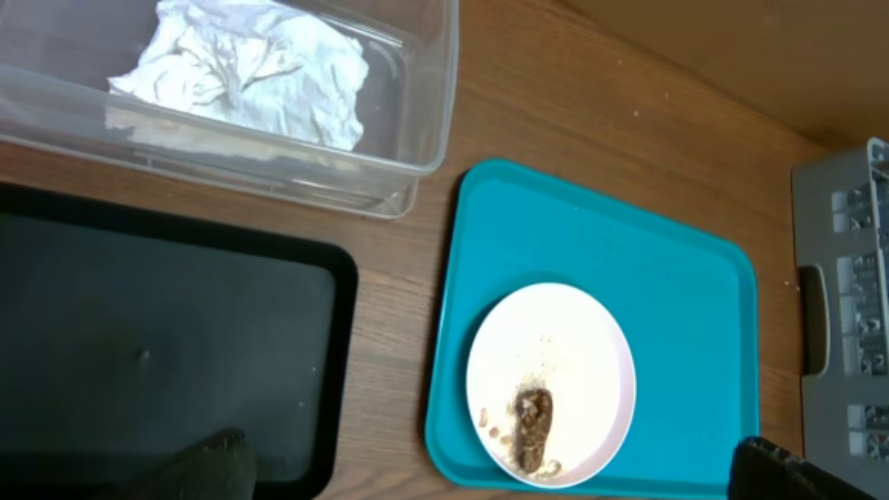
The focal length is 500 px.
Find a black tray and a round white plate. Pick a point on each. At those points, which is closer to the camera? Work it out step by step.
Black tray: pixel (176, 316), depth ~ 35.6 cm
Round white plate: pixel (548, 333), depth ~ 48.3 cm
Depths: 35.6 < 48.3
Answer: black tray
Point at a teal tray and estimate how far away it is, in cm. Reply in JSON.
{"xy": [545, 231], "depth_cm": 51.4}
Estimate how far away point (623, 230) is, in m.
0.56
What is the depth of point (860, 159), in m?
0.66
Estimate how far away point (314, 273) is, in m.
0.40
